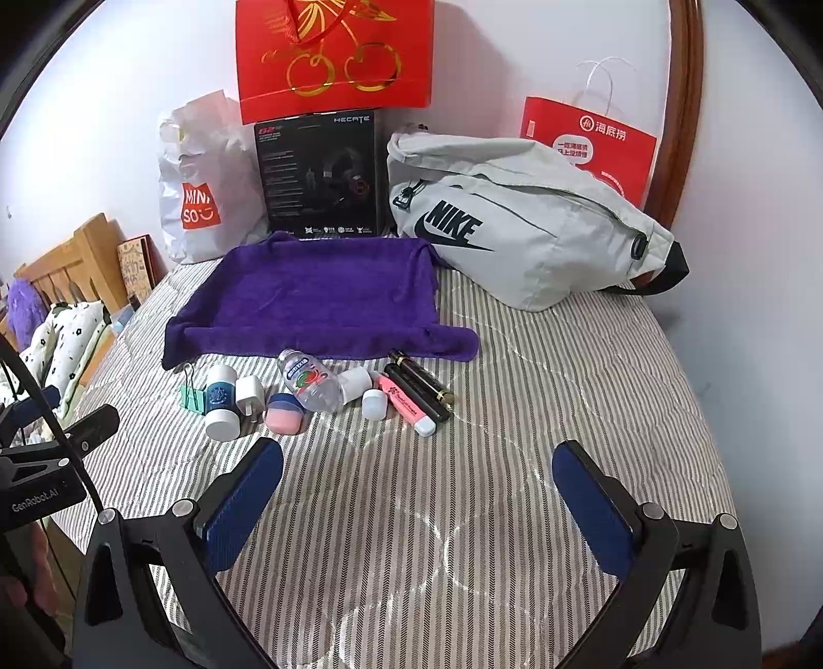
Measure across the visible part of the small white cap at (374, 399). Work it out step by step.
Physical span ≈ 2.9 cm
Endpoints: (374, 388), (374, 420)
Span in pixels = 420 - 388 = 32 px
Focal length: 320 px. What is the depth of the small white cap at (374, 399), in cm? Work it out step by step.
Distance from the camera = focal length × physical span / span in pixels = 320 × 2.9 / 32 = 29.0 cm
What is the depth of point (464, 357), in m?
0.34
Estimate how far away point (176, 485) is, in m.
0.22
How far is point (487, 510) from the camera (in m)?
0.23
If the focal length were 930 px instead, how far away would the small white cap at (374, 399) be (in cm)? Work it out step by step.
Distance from the camera = focal length × physical span / span in pixels = 930 × 2.9 / 32 = 84.3 cm
